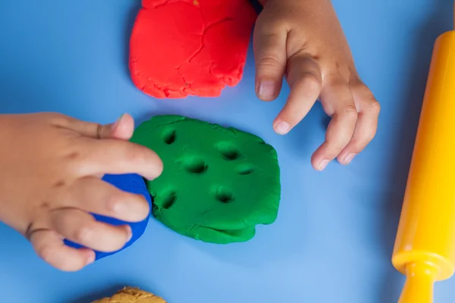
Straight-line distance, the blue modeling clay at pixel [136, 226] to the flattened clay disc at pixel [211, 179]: 5.1 centimetres.
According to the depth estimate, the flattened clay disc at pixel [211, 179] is 42.9 centimetres from the camera.
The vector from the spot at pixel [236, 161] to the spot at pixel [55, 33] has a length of 14.5 centimetres.
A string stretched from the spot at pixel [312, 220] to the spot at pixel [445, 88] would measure 10.9 centimetres.
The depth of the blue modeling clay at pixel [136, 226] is 40.5 centimetres.
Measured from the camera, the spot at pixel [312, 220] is 43.9 centimetres away.
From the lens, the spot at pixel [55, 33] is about 48.4 centimetres away.
